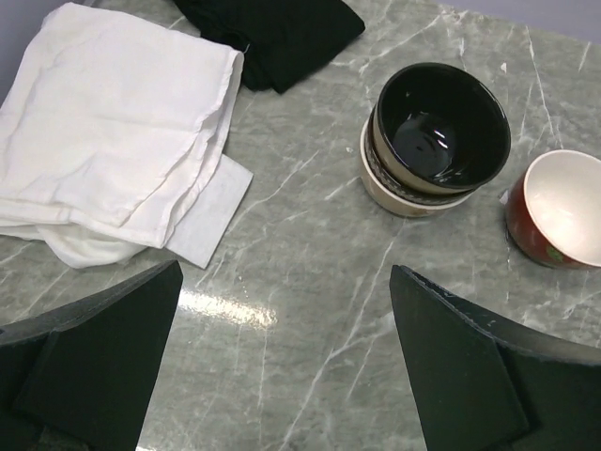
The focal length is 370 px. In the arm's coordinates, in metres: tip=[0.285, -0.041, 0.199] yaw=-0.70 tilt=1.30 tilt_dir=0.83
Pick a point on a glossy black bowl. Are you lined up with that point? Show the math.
Glossy black bowl: pixel (441, 127)
Spot straight below the gripper: (262, 333)
Error right in the picture ≈ 0.147 m
Error up in the picture ≈ 0.173 m
Picture right, in the arm's axes = (cos(yaw), sin(yaw)) = (cos(-0.70), sin(-0.70)) = (0.765, -0.644)
Picture up, in the arm's axes = (-sin(yaw), cos(yaw)) = (0.644, 0.765)
Move = error right * picture right + error up * picture up = 0.147 * (0.765, -0.644) + 0.173 * (0.644, 0.765) = (0.224, 0.038) m
Target = tip + move = (0.285, -0.041) + (0.224, 0.038) = (0.509, -0.003) m
Length of the move = sqrt(0.224^2 + 0.038^2) = 0.227 m
Lined up (within 0.02 m)? 0.227 >= 0.02, so no
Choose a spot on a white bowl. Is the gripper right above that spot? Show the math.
White bowl: pixel (389, 201)
Spot straight below the gripper: (262, 333)
Error right in the picture ≈ 0.105 m
Error up in the picture ≈ 0.110 m
Picture right, in the arm's axes = (cos(yaw), sin(yaw)) = (cos(-0.70), sin(-0.70)) = (0.765, -0.644)
Picture up, in the arm's axes = (-sin(yaw), cos(yaw)) = (0.644, 0.765)
Move = error right * picture right + error up * picture up = 0.105 * (0.765, -0.644) + 0.110 * (0.644, 0.765) = (0.151, 0.017) m
Target = tip + move = (0.285, -0.041) + (0.151, 0.017) = (0.436, -0.024) m
Length of the move = sqrt(0.151^2 + 0.017^2) = 0.152 m
Lined up (within 0.02 m)? 0.152 >= 0.02, so no
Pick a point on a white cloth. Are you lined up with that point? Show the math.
White cloth: pixel (115, 112)
Spot straight below the gripper: (262, 333)
Error right in the picture ≈ -0.150 m
Error up in the picture ≈ 0.191 m
Picture right, in the arm's axes = (cos(yaw), sin(yaw)) = (cos(-0.70), sin(-0.70)) = (0.765, -0.644)
Picture up, in the arm's axes = (-sin(yaw), cos(yaw)) = (0.644, 0.765)
Move = error right * picture right + error up * picture up = -0.150 * (0.765, -0.644) + 0.191 * (0.644, 0.765) = (0.008, 0.243) m
Target = tip + move = (0.285, -0.041) + (0.008, 0.243) = (0.293, 0.202) m
Length of the move = sqrt(0.008^2 + 0.243^2) = 0.243 m
Lined up (within 0.02 m)? 0.243 >= 0.02, so no
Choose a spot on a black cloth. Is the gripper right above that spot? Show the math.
Black cloth: pixel (288, 38)
Spot straight below the gripper: (262, 333)
Error right in the picture ≈ 0.010 m
Error up in the picture ≈ 0.321 m
Picture right, in the arm's axes = (cos(yaw), sin(yaw)) = (cos(-0.70), sin(-0.70)) = (0.765, -0.644)
Picture up, in the arm's axes = (-sin(yaw), cos(yaw)) = (0.644, 0.765)
Move = error right * picture right + error up * picture up = 0.010 * (0.765, -0.644) + 0.321 * (0.644, 0.765) = (0.214, 0.239) m
Target = tip + move = (0.285, -0.041) + (0.214, 0.239) = (0.499, 0.198) m
Length of the move = sqrt(0.214^2 + 0.239^2) = 0.321 m
Lined up (within 0.02 m)? 0.321 >= 0.02, so no
